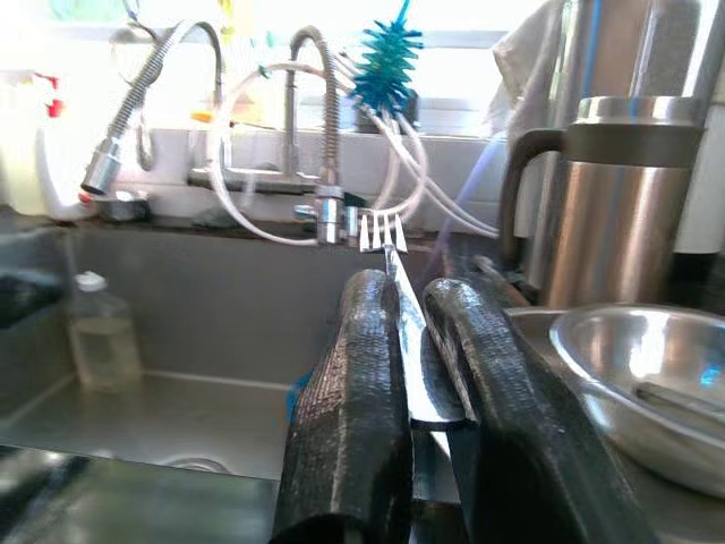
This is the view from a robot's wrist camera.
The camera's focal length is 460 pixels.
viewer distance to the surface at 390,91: 40.5 centimeters.
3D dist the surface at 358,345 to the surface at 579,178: 27.7 centimeters.
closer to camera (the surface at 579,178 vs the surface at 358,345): The surface at 358,345.
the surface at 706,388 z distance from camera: 20.3 centimeters.
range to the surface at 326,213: 40.4 centimeters.
